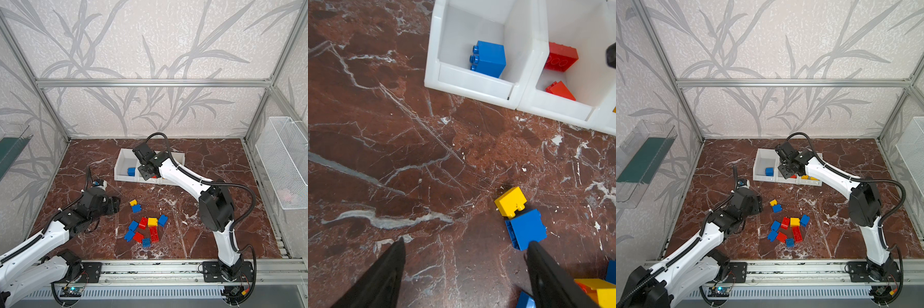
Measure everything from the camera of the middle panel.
In the real world, the longest dimension of the small yellow brick at (511,201) is about 35 millimetres.
Looking through the camera, the loose blue brick at (527,228) is about 202 millimetres away.
The small yellow brick at (511,201) lies at roughly 206 millimetres from the camera.
The real width of the small yellow brick at (511,201) is roughly 24 millimetres.
